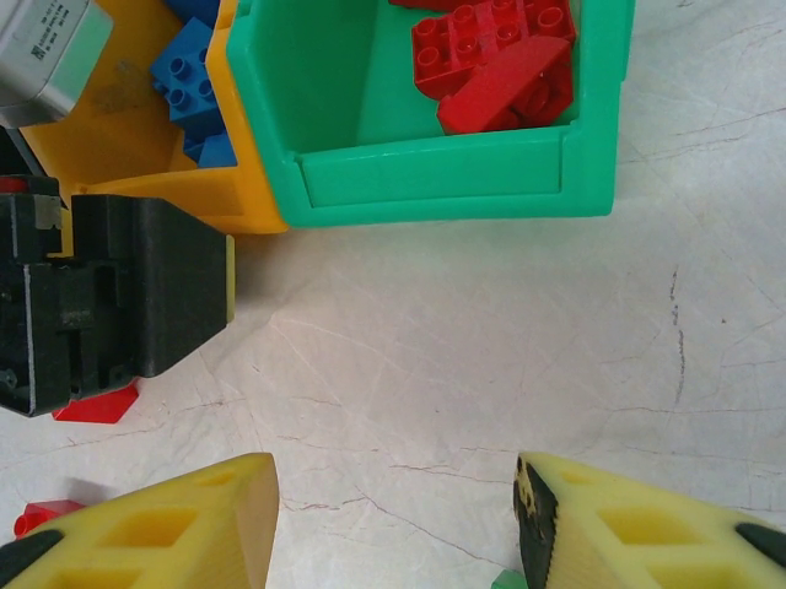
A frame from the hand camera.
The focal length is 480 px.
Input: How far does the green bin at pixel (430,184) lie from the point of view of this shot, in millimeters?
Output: 164 mm
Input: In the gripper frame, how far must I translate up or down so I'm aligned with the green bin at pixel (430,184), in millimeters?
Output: 34 mm up
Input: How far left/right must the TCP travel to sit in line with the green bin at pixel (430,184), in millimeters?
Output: 13 mm to the right
